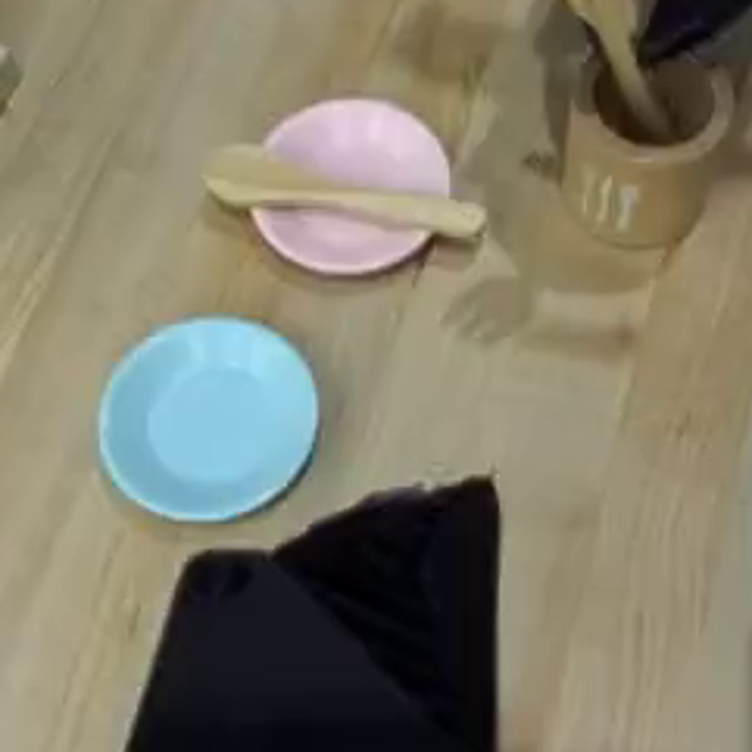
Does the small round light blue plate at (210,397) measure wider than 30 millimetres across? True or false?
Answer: true
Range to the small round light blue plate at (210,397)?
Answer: 419 millimetres
